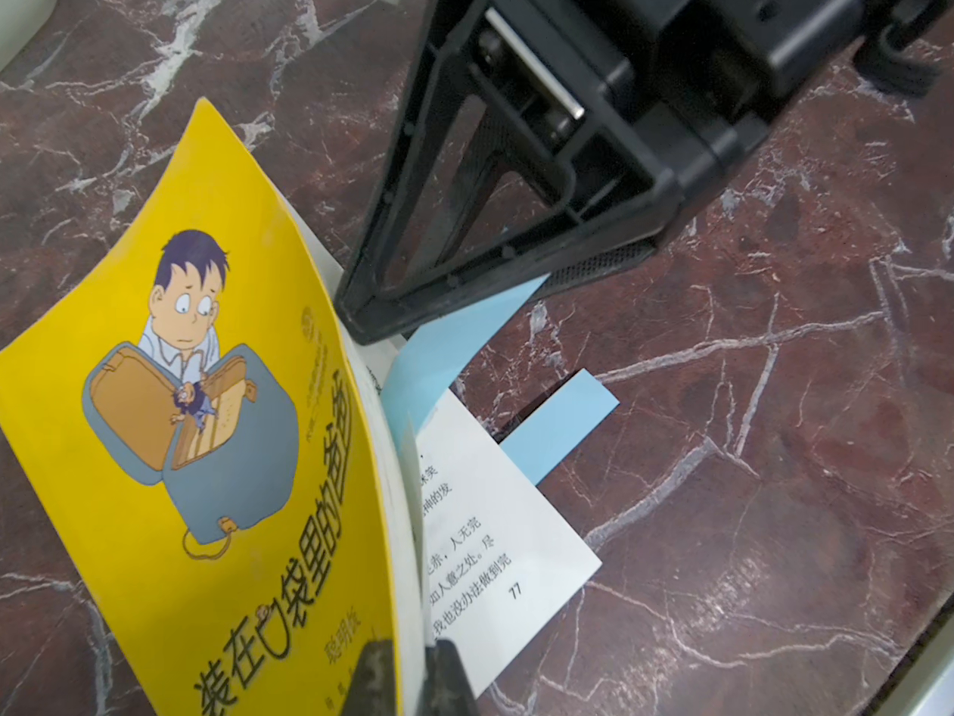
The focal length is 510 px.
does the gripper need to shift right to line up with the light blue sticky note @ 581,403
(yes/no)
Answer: Yes
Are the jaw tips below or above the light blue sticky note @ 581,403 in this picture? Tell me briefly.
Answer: The jaw tips appear below the light blue sticky note @ 581,403 in the picture.
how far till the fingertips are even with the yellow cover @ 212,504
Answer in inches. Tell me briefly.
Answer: 3.2 inches or so.
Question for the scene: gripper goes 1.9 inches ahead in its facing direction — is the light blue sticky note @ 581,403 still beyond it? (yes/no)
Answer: Yes
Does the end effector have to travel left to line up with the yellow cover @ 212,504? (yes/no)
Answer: Yes
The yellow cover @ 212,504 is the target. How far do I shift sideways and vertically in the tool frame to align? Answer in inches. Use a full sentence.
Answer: It's 2.7 inches to the left and 1.4 inches down in the gripper's frame.
